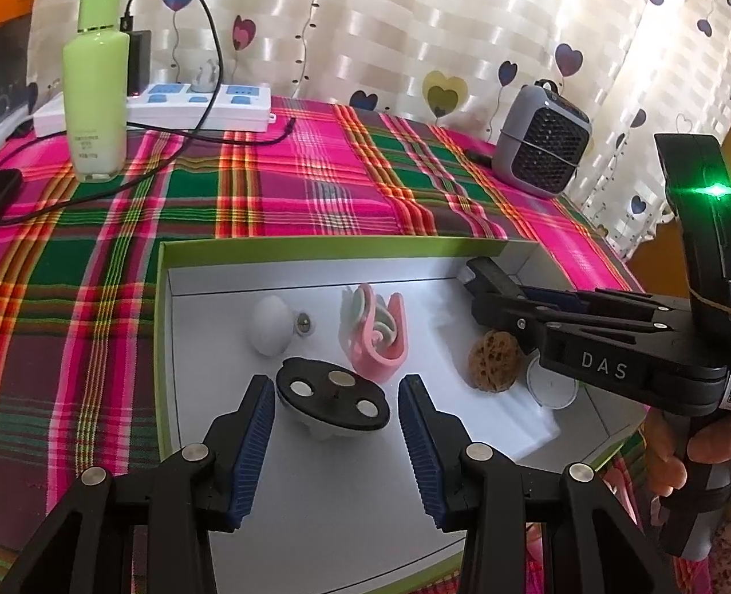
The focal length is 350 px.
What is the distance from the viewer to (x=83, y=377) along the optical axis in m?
0.113

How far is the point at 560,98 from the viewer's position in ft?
1.057

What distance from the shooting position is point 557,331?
0.132 m

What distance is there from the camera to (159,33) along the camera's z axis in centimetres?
29.8

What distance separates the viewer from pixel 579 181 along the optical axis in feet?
2.075

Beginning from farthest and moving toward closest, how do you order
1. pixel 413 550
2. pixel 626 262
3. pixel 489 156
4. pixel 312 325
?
pixel 626 262 → pixel 489 156 → pixel 312 325 → pixel 413 550

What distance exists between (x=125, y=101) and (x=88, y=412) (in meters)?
0.208

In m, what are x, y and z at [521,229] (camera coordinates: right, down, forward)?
(0.156, -0.066, 0.323)

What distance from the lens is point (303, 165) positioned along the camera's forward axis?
0.272 meters

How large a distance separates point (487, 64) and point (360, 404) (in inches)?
21.06

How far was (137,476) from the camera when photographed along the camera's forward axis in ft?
0.209

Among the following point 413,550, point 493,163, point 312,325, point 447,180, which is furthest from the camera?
point 493,163

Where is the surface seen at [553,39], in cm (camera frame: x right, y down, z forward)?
(35.1, -45.6, 44.2)

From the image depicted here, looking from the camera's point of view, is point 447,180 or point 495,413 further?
point 447,180

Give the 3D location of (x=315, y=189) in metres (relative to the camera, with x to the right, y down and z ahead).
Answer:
(-0.036, -0.079, 0.248)

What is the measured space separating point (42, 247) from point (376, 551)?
0.236m

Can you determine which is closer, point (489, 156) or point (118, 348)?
point (118, 348)

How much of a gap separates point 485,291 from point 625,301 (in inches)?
3.45

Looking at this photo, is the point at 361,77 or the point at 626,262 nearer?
the point at 361,77

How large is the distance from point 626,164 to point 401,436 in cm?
93.0

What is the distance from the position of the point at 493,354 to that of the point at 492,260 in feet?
0.249

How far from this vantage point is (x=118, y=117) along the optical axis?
6.89 inches

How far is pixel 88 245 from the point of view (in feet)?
0.513
